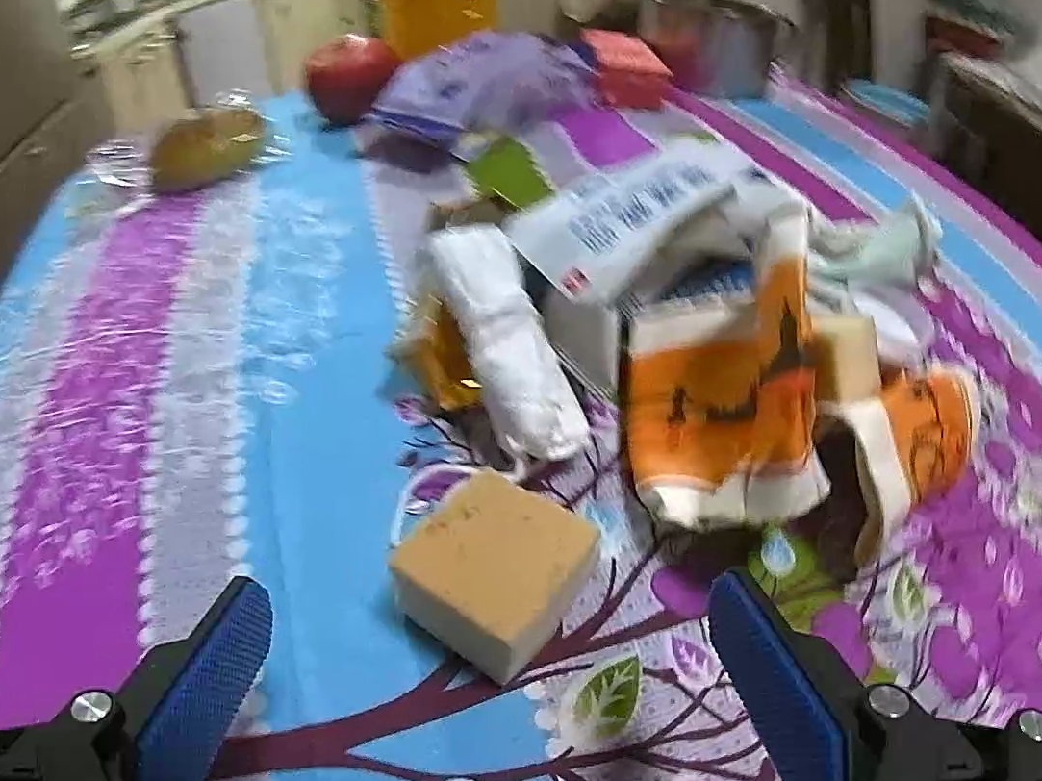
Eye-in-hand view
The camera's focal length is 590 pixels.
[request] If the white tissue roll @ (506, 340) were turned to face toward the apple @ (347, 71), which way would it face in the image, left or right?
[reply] left
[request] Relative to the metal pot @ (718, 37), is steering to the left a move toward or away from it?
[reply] away from
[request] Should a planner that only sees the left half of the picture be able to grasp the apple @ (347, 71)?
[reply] yes
